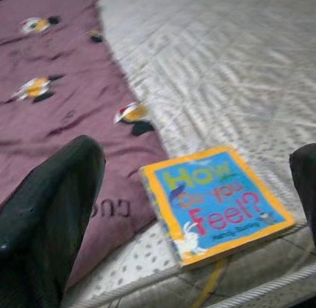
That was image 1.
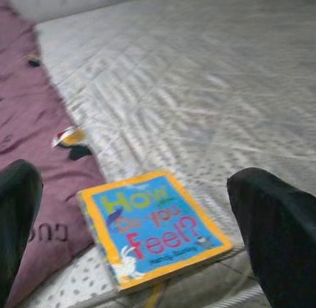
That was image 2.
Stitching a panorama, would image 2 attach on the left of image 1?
no

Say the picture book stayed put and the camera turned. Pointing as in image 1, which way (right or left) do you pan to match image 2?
right

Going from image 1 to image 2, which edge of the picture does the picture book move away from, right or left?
right

